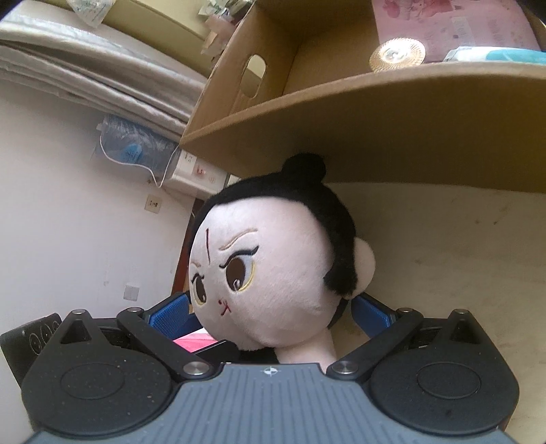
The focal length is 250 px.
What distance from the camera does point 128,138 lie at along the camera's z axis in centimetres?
94.5

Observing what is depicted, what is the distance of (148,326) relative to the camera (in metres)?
0.078

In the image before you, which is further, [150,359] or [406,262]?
[406,262]

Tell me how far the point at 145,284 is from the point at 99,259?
12.66 inches

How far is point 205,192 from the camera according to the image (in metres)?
1.282

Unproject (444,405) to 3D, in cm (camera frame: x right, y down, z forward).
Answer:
(4.1, 4.0, 3.7)

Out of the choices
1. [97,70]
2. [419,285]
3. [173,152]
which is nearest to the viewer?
[419,285]

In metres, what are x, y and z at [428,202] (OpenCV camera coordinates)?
(0.120, -0.023, 0.162)

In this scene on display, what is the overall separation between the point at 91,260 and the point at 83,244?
9.6 centimetres

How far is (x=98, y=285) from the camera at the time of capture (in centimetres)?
110.0

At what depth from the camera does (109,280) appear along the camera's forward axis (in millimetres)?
1146

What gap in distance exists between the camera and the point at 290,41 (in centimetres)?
32.6

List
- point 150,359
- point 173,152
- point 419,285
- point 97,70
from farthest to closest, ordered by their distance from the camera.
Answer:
point 173,152
point 97,70
point 419,285
point 150,359

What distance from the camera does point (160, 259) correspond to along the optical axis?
1.370 metres

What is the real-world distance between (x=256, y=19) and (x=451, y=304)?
1.406 ft

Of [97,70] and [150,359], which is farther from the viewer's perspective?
[97,70]

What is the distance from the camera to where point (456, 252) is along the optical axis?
0.140m

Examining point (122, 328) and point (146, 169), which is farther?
point (146, 169)

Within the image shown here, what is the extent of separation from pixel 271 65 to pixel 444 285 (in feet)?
1.186

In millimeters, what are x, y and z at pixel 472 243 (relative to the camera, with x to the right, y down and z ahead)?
(141, 8, 133)

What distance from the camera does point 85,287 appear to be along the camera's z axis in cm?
104.0

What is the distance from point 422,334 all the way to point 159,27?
55.15 inches

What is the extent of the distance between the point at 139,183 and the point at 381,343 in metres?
1.388
